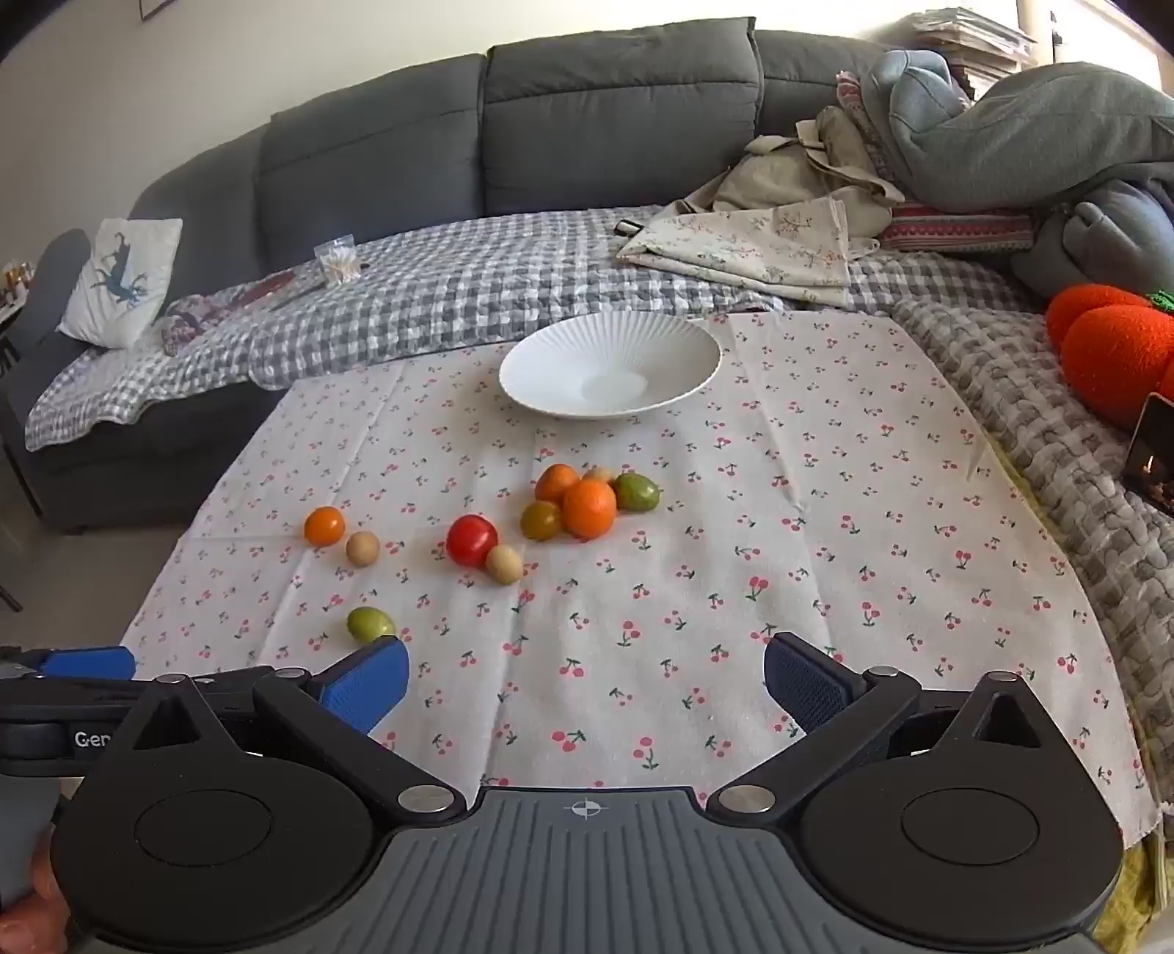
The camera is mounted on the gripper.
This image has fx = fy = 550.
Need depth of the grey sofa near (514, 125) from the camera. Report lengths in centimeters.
93.2 cm.
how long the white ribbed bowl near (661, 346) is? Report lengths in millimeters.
213 mm.
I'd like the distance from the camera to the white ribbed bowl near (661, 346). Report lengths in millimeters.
550 mm.
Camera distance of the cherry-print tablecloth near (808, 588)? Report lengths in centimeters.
33.1 cm.
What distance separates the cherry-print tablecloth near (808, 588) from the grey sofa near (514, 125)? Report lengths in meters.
1.079 m.
